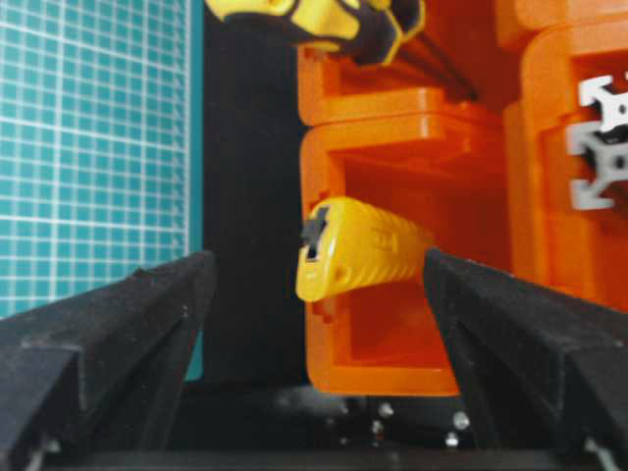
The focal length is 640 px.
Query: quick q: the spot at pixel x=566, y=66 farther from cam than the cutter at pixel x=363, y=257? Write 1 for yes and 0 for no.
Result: 0
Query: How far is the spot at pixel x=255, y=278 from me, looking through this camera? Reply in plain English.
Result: Maybe 40.5 cm.
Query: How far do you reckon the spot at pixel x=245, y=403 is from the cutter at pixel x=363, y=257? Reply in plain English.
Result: Straight line: 19.5 cm.
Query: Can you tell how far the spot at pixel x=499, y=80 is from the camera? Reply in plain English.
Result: Approximately 37.4 cm.
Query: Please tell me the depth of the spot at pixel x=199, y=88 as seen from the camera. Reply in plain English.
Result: Depth: 38.4 cm.
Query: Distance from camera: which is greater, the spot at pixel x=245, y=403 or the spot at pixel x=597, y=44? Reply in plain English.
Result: The spot at pixel x=245, y=403 is further away.
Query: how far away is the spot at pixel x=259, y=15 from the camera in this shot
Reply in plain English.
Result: Somewhere near 19.7 cm.
